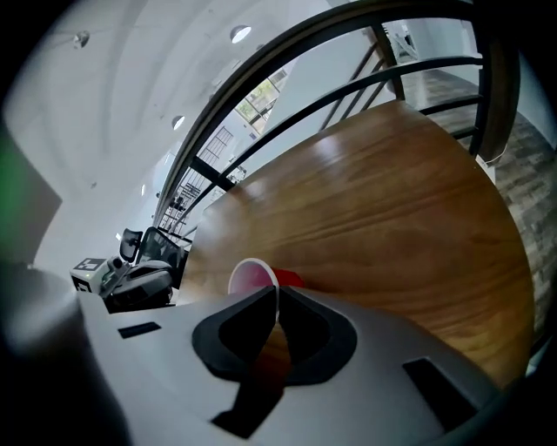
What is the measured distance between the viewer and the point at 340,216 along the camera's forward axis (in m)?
0.205

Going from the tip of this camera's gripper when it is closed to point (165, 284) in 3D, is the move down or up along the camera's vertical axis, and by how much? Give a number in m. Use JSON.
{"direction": "down", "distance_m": 0.040}

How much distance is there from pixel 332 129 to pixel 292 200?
0.815ft

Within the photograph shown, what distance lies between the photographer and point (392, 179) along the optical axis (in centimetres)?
16.7

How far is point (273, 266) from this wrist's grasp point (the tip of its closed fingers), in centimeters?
14.6

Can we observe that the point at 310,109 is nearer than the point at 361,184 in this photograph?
No

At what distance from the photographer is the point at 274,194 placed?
0.345m

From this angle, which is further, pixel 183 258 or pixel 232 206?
pixel 183 258

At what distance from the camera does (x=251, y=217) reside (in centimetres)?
37.0

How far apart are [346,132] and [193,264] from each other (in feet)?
2.374

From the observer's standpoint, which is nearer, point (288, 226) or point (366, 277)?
point (366, 277)

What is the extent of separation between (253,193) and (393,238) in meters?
0.383

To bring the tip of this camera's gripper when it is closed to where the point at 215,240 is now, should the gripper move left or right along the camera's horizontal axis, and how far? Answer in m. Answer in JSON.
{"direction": "left", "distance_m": 0.223}

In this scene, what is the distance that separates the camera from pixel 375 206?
17.2cm

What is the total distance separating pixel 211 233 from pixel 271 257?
365mm

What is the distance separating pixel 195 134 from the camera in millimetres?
387

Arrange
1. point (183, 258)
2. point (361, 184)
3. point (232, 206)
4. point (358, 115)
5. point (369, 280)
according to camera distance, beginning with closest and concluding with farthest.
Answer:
point (369, 280) → point (361, 184) → point (358, 115) → point (232, 206) → point (183, 258)

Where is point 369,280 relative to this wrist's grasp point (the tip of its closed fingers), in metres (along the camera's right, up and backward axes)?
(0.125, -0.022, -0.034)

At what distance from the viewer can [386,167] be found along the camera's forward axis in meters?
0.179

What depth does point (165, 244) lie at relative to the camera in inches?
36.68

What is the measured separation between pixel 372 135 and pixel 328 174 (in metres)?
0.141

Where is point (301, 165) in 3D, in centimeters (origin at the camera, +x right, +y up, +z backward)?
(6.3, 15.0, -32.7)

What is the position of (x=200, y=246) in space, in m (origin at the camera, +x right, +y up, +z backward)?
(-0.343, -0.111, -0.529)

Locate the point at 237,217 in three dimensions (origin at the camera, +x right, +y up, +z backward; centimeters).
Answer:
(-13.4, 1.5, -42.3)

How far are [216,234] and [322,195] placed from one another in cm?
40.6

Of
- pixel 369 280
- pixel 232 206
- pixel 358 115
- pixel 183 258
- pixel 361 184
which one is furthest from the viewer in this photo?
pixel 183 258

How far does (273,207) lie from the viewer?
0.324 meters
